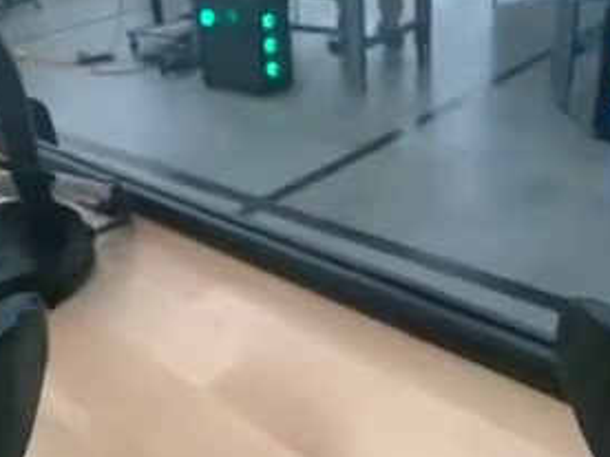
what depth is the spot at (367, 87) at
3.41 metres
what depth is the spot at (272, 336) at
0.40 metres
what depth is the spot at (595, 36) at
2.87 metres
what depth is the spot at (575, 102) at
2.97 metres
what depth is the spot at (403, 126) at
2.94 metres
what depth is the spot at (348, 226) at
2.23 metres
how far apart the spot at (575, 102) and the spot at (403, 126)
0.68 metres
